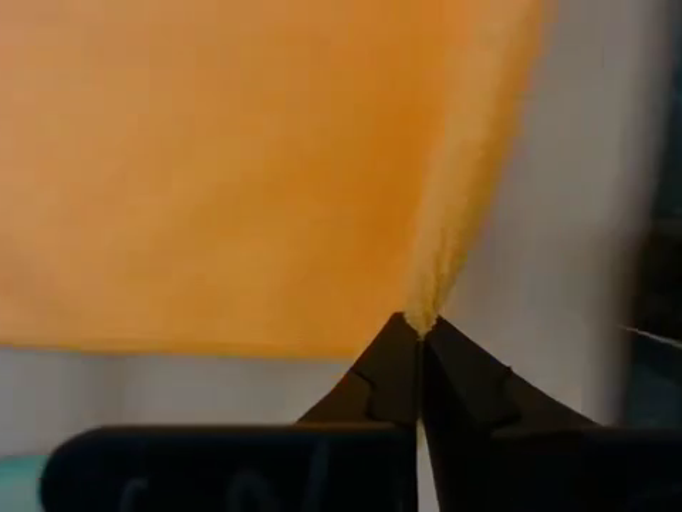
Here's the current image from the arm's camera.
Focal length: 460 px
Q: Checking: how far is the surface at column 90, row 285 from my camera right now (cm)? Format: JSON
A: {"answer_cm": 18.4}
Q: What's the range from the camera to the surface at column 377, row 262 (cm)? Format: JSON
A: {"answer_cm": 18.6}
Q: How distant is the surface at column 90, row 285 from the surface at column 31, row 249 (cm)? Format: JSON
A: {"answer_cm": 2.4}
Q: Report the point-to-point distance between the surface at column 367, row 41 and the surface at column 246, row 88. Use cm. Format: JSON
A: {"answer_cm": 5.2}
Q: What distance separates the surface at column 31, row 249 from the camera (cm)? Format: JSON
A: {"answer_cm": 18.2}
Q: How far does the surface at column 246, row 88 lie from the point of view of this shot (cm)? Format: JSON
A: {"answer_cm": 18.4}
